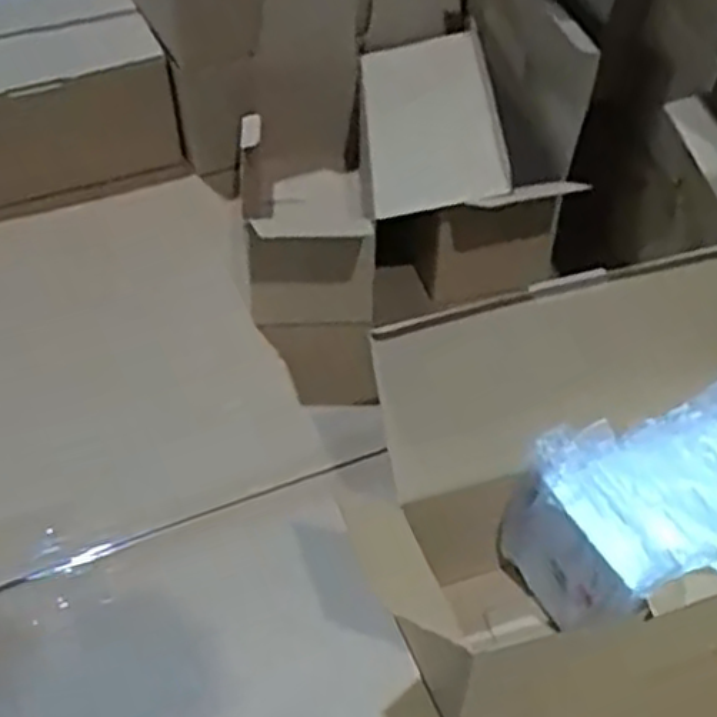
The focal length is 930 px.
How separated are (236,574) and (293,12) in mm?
462

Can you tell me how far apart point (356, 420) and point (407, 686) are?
19.6 cm

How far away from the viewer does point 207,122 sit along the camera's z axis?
32.03 inches

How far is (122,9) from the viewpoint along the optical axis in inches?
32.28

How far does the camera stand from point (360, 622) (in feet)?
1.72

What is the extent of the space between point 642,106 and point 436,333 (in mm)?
328

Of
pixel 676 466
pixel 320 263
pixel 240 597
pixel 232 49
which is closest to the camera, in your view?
pixel 676 466

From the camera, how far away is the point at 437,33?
816 millimetres

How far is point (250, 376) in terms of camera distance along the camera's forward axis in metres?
0.86

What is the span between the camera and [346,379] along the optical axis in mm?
736

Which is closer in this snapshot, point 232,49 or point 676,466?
point 676,466

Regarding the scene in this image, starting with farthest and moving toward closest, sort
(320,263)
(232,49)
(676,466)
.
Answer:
(232,49)
(320,263)
(676,466)

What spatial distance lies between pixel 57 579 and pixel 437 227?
347 millimetres

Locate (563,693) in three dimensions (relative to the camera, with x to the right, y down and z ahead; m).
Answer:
(0.113, 0.184, 0.497)

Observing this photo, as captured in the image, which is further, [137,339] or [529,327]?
[137,339]

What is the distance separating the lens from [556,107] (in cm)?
67.1

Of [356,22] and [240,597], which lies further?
[356,22]

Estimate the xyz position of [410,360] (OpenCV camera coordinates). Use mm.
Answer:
(25, 2, 460)

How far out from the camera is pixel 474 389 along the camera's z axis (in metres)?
0.47

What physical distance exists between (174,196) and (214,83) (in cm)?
9.8

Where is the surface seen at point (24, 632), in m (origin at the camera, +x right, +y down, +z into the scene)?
(-0.191, 0.157, 0.516)

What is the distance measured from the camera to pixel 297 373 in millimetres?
733

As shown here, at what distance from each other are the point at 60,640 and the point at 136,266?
0.39 meters
